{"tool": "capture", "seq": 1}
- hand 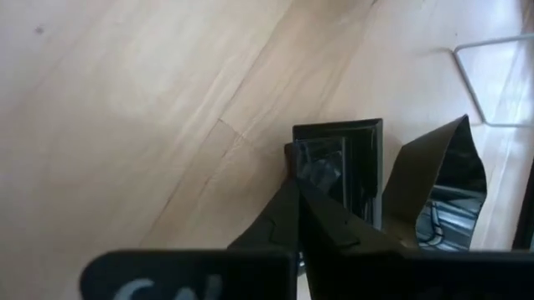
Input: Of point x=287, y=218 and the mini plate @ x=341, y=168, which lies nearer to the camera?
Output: Closer: point x=287, y=218
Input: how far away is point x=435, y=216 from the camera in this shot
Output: Somewhere near 7.7 in.
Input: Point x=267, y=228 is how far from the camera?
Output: That's 2.6 in.
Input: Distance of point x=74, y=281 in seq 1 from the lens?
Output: Close to 3.1 in.
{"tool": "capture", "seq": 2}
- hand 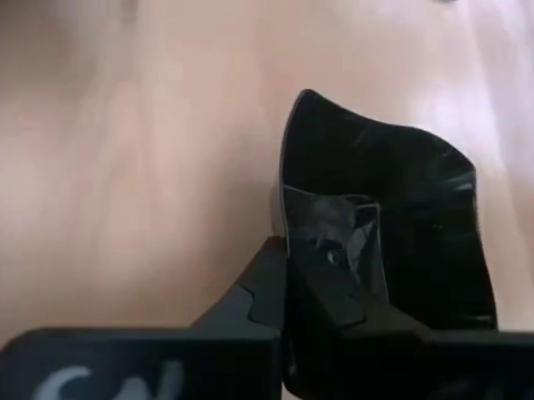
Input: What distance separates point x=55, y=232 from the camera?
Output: Roughly 3.7 in.
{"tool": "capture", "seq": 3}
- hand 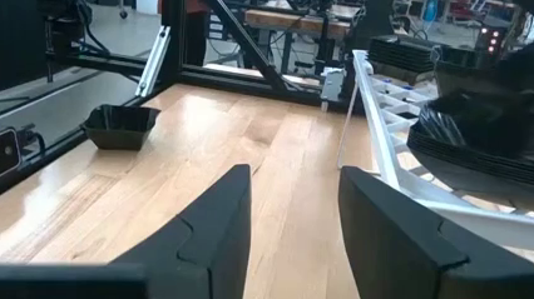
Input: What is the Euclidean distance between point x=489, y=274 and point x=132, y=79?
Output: Roughly 34.9 in in a straight line.
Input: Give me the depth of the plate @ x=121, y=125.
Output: 21.4 in.
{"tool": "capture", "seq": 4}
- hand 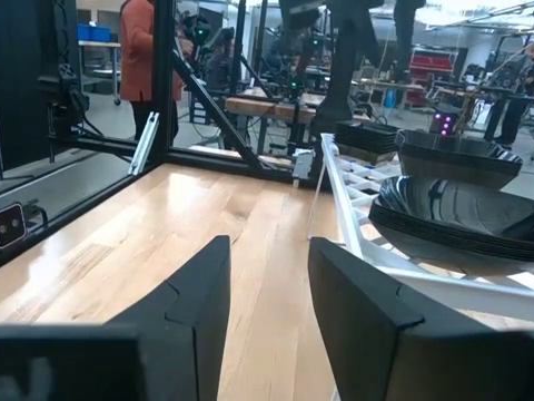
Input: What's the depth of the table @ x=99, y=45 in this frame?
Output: The camera is 150.0 in from the table @ x=99, y=45.
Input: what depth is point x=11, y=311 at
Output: Close to 12.3 in.
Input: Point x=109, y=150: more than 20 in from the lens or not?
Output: Yep
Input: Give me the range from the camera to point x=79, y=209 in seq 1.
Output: The camera is 3.1 in from point x=79, y=209 in seq 1.
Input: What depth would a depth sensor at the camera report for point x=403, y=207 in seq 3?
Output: It's roughly 3.2 in from the lens.
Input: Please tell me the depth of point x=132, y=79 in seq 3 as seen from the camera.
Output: Close to 34.0 in.
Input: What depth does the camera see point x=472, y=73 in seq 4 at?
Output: Close to 165.6 in.
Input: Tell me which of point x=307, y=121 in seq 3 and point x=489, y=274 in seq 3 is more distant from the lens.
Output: My answer is point x=307, y=121 in seq 3.
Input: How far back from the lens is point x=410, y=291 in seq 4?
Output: The camera is 2.9 in from point x=410, y=291 in seq 4.
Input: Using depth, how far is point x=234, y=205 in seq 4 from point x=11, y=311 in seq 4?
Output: approx 14.5 in
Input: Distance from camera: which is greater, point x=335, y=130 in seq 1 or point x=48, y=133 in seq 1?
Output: Looks like point x=335, y=130 in seq 1.
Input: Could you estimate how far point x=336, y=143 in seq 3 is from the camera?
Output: Roughly 24.4 in from the viewpoint.
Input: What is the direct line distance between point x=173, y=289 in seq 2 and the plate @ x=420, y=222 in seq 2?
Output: About 3.7 in apart.
